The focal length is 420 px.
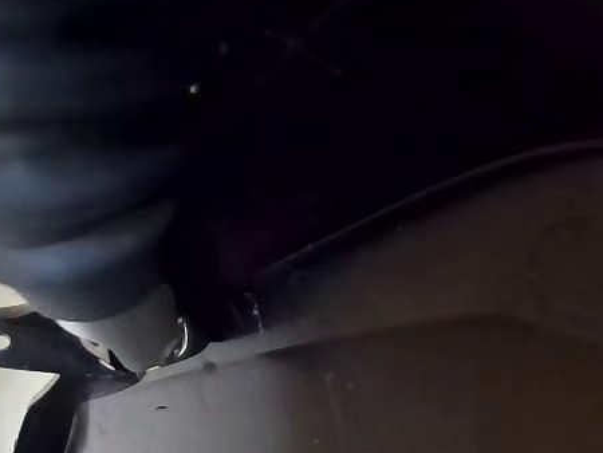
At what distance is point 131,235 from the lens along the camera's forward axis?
0.080m

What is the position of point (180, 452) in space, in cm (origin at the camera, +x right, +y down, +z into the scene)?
(-4.0, 7.4, 13.1)

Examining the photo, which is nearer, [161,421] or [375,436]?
[375,436]

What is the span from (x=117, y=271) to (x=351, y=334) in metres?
0.054

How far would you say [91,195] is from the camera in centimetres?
7.1

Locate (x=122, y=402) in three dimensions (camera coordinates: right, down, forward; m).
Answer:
(-0.069, 0.068, 0.158)

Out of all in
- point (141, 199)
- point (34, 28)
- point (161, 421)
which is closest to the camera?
point (34, 28)

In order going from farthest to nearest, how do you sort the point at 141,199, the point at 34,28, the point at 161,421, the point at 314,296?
the point at 161,421
the point at 314,296
the point at 141,199
the point at 34,28

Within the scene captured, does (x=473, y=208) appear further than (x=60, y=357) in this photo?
No

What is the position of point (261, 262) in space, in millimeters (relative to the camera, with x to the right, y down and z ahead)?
(-11, 10, 115)

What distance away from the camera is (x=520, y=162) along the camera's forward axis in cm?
8.6

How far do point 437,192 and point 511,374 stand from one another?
0.041m

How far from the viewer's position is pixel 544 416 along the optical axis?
7.0cm

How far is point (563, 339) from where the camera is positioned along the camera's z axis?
0.072 m

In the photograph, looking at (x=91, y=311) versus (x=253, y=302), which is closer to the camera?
(x=91, y=311)

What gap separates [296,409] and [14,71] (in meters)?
0.089

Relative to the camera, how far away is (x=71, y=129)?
0.065m

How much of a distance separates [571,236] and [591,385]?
0.087 ft

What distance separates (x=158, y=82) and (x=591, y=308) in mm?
81

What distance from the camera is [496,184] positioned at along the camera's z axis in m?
0.088

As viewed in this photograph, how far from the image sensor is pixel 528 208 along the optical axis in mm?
84

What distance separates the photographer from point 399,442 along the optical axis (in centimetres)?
8.6
